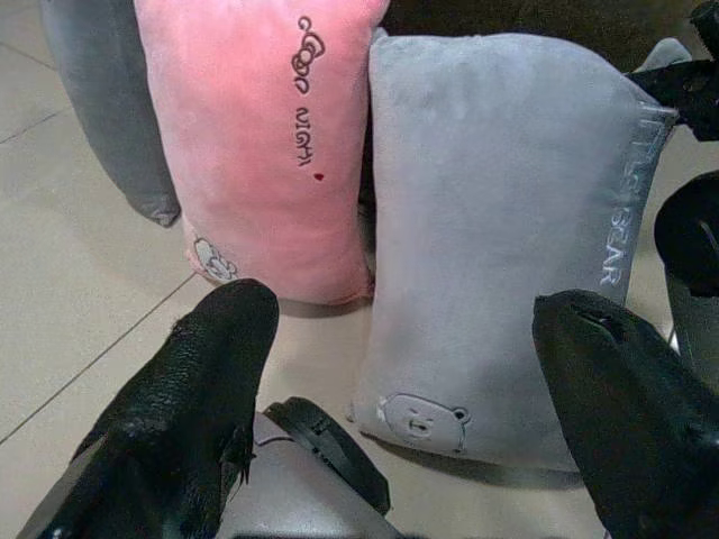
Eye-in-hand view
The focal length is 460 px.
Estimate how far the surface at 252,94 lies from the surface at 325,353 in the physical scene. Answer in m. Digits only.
0.313
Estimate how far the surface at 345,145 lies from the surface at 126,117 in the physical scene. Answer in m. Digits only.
0.343
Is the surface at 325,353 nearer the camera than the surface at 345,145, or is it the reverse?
surface at 345,145
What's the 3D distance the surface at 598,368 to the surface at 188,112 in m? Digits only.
0.465
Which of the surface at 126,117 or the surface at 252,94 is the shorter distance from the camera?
surface at 252,94
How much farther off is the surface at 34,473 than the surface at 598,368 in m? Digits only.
0.424
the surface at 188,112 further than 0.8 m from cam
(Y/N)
N.
